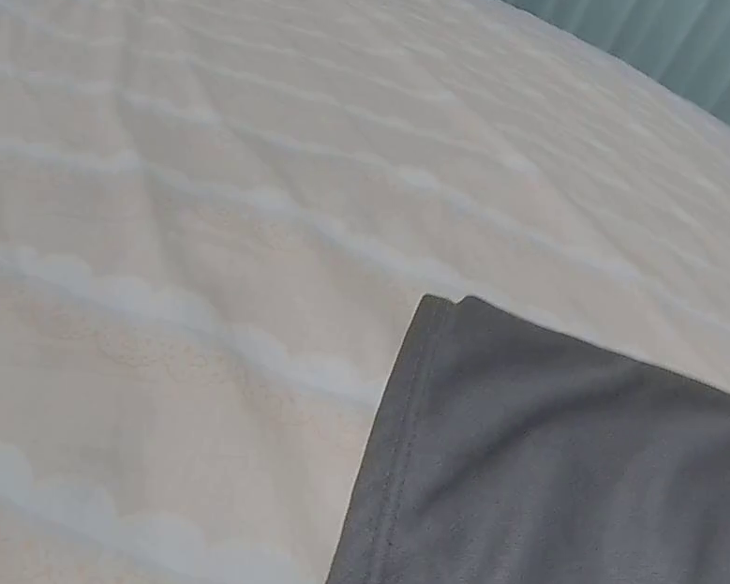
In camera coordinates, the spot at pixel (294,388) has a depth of 18 cm.
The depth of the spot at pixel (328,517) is 14 cm.
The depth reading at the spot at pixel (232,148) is 29 cm.
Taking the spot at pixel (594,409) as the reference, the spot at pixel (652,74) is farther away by 110 cm.
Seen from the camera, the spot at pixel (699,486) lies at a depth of 16 cm.
